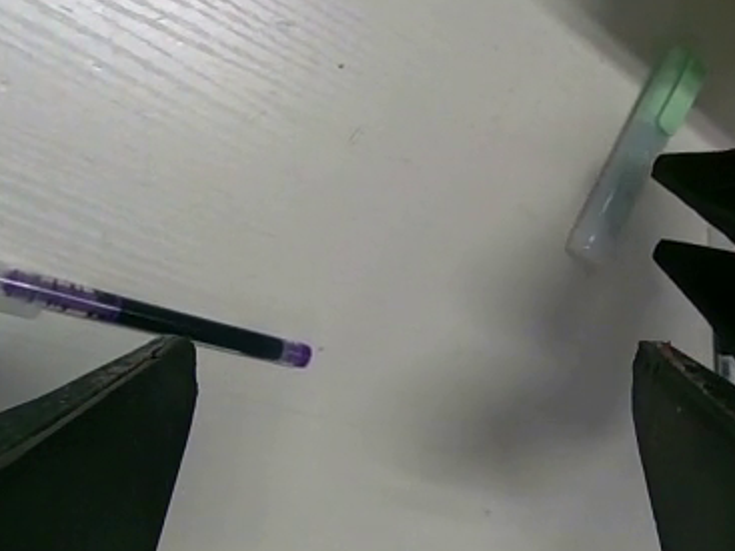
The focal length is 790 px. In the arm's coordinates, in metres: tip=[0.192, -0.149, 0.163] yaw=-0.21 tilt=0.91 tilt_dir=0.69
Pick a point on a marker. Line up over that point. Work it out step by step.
Marker: pixel (633, 153)
Spot straight below the gripper: (145, 240)
Gap right in the image ≈ 0.233 m
Gap up in the image ≈ 0.020 m
Image right, in the arm's axes = (cos(yaw), sin(yaw)) = (cos(-0.21), sin(-0.21)) = (0.978, -0.208)
Image up, in the arm's axes = (-sin(yaw), cos(yaw)) = (0.208, 0.978)
Move = gap right × image right + gap up × image up = 0.233 × (0.978, -0.208) + 0.020 × (0.208, 0.978) = (0.232, -0.029) m
Target = tip + move = (0.192, -0.149) + (0.232, -0.029) = (0.424, -0.178) m
Distance to move = √(0.232² + (-0.029)²) = 0.234 m
Already lined up (within 0.02 m)? 0.234 ≥ 0.02, so no
